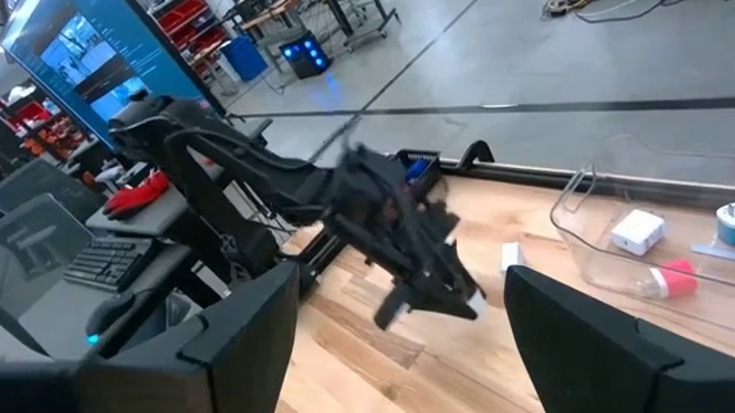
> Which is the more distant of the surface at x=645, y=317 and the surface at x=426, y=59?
surface at x=426, y=59
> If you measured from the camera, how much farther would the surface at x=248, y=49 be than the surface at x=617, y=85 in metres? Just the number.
3.74
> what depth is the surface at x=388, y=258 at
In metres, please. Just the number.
0.49
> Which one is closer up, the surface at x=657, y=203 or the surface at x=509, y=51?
surface at x=657, y=203
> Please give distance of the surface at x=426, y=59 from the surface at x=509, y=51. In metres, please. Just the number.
0.92
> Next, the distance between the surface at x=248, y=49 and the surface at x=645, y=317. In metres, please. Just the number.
6.34
